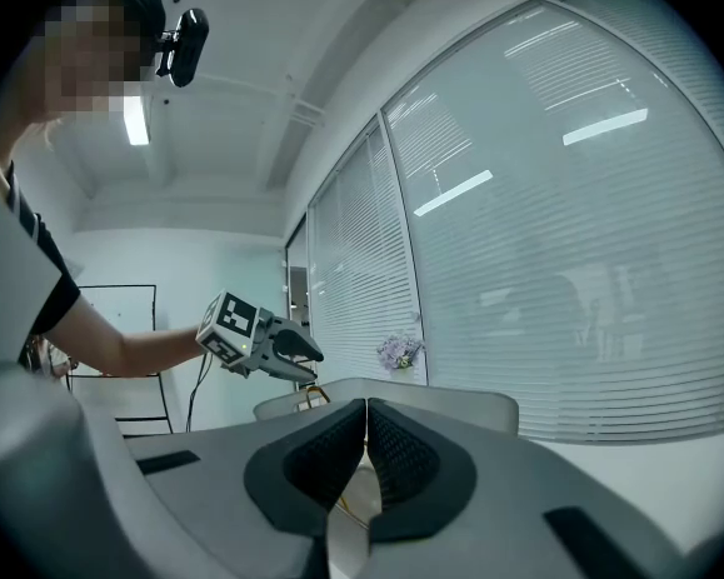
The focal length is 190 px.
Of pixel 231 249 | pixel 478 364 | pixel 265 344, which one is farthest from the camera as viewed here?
pixel 231 249

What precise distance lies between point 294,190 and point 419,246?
2145mm

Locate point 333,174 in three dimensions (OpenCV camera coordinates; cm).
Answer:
(-22.8, -90.2, 135.8)

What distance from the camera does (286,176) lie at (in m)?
2.618

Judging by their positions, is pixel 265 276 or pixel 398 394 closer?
pixel 398 394

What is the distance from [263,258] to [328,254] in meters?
1.407

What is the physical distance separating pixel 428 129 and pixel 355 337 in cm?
105.1

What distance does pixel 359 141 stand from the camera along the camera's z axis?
1086mm

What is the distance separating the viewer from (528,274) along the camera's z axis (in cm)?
37.8

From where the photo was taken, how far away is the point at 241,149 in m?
1.979

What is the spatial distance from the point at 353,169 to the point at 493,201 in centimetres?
96.7

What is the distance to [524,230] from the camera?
0.384 metres

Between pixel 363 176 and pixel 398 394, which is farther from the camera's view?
pixel 363 176

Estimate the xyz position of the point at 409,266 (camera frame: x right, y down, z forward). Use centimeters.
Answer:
(18.2, -8.8, 70.8)

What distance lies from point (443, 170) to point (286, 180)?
9.357 ft

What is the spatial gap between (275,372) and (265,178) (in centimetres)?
300.1

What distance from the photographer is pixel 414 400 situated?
0.984 ft

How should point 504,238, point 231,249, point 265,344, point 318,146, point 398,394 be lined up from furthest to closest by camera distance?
point 231,249 > point 318,146 > point 504,238 > point 398,394 > point 265,344

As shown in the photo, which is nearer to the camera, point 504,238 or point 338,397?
point 338,397

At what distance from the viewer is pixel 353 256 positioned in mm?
1065

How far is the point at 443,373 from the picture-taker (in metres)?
0.569

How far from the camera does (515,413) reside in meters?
0.162

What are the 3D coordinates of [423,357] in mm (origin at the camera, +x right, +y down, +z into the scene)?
(223, 246, 640)
